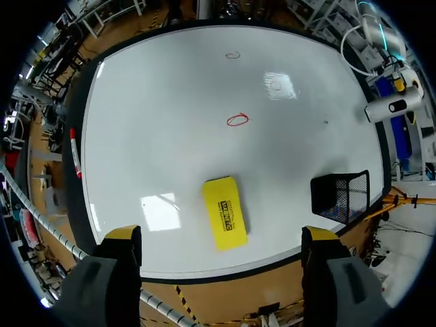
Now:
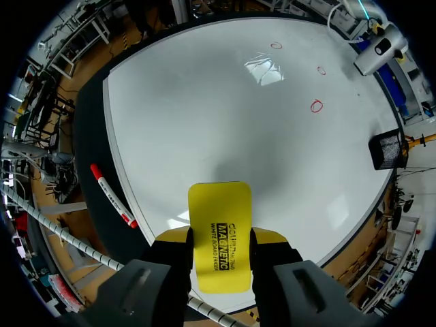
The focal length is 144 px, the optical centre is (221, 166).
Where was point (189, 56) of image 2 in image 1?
[149, 61]
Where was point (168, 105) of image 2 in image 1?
[118, 100]
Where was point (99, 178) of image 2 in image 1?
[72, 139]
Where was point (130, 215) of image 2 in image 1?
[79, 168]
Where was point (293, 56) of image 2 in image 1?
[244, 67]
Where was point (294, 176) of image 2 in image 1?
[176, 178]
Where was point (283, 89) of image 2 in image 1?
[205, 99]
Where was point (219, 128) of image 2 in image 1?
[137, 124]
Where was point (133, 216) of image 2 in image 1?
[81, 169]
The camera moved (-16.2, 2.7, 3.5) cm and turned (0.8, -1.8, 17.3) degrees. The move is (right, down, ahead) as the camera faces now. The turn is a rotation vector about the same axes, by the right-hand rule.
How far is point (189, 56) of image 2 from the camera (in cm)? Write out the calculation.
Match in image 1: (149, 61)
Lens distortion: too large to triangulate
Depth by eye ≈ 20.9 cm
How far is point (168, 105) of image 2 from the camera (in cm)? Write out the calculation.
Match in image 1: (118, 100)
Lens distortion: too large to triangulate
Depth by eye ≈ 19.9 cm
